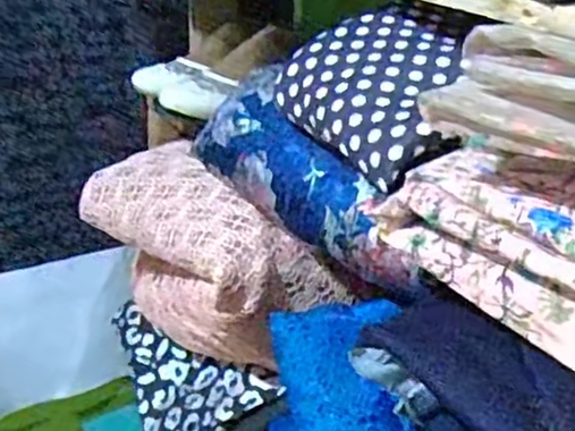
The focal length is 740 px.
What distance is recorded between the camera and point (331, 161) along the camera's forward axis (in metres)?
0.575

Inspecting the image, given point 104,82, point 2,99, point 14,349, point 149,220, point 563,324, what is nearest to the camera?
point 563,324

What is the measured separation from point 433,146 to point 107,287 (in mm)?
761

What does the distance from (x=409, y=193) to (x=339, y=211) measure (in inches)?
4.73

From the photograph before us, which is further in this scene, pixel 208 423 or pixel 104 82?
pixel 104 82

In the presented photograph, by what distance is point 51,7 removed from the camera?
880 millimetres

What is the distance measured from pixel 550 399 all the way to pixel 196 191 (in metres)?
0.403

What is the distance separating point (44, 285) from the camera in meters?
1.077

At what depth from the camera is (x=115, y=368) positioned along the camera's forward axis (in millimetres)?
1138

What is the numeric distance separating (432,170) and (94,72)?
0.635 metres

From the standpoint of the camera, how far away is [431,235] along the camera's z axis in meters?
0.432

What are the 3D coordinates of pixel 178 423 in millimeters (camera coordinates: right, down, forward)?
(-106, 203, 725)

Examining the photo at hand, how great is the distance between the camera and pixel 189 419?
2.363 feet

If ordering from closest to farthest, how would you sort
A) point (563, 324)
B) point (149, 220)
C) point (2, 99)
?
point (563, 324) → point (149, 220) → point (2, 99)

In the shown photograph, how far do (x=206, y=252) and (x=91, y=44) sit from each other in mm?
433

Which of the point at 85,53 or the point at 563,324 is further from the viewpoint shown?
the point at 85,53

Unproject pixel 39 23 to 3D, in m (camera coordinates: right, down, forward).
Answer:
(-0.291, -0.226, 0.874)

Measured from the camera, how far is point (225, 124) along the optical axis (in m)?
0.661

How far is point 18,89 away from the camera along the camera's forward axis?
2.947ft

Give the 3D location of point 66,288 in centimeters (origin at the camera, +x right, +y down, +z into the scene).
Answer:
(-32.6, 10.8, 109.7)

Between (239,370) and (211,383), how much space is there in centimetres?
3.6

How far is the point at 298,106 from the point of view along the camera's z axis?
1.858ft

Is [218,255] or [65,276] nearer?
[218,255]
